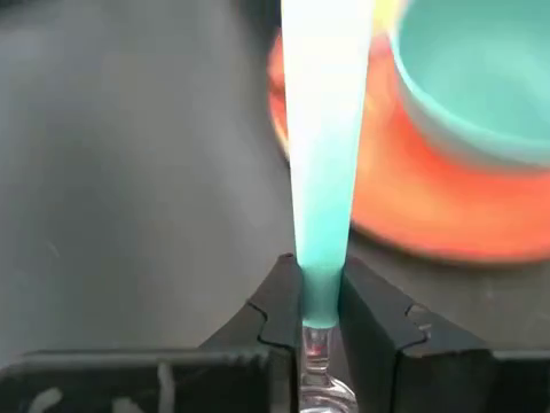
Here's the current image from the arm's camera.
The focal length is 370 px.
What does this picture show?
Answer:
A black gripper is holding a utensil with a teal handle over a dark grey surface, with some colourful dishes nearby.
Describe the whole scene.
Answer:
Two dark gripper jaws are closed around a utensil that has a pale teal handle and a shiny metal part. Behind it, a teal bowl sits on an orange-red plate at the upper right, partly out of view. The rest of the background is a plain dark grey surface, and the dishes look blurry.
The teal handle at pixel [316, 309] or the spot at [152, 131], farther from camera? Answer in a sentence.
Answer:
In this photo, of the teal handle at pixel [316, 309] and the spot at [152, 131], the more distant one is the spot at [152, 131].
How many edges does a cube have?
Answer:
Twelve edges
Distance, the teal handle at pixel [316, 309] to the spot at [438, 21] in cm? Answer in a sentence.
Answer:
Measured in 3D, the distance from the teal handle at pixel [316, 309] to the spot at [438, 21] is 20.5 cm.
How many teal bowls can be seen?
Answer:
One
